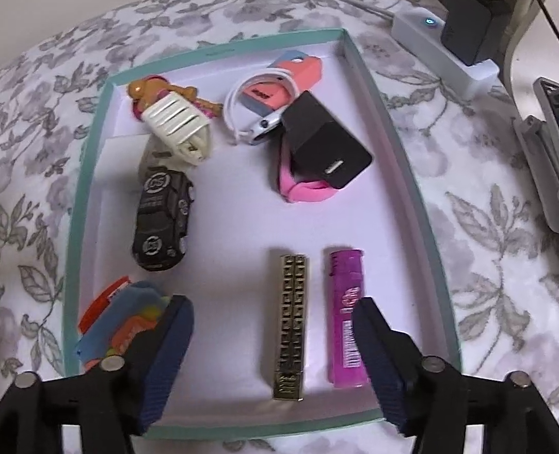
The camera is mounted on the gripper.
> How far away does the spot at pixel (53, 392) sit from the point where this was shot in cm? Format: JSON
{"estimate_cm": 6.1}
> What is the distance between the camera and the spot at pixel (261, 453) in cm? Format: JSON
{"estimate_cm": 15.3}
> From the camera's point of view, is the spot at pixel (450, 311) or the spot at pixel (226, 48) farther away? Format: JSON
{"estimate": "spot at pixel (226, 48)"}
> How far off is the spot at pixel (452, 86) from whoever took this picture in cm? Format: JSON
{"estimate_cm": 24.1}
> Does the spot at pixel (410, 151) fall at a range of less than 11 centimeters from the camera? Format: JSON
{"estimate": false}
